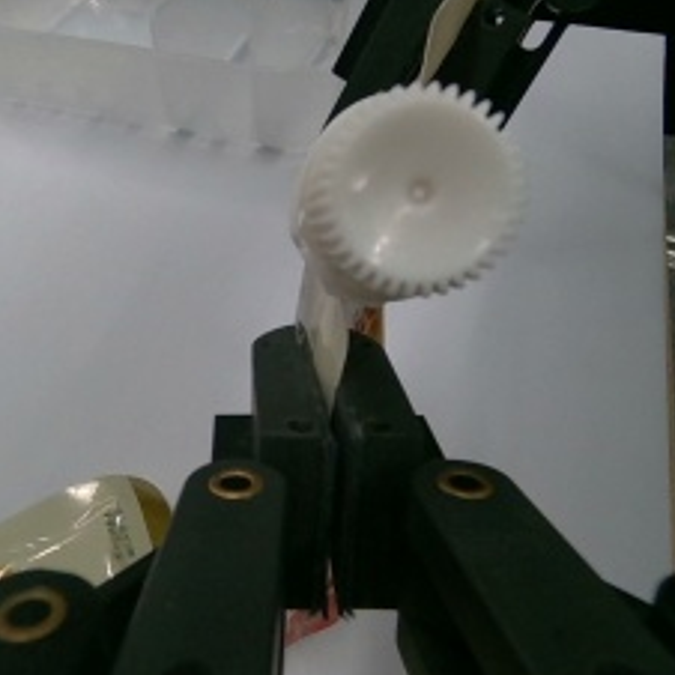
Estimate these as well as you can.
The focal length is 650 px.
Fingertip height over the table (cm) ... 11
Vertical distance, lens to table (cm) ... 20
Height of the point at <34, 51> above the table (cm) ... 4
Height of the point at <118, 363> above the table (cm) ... 0
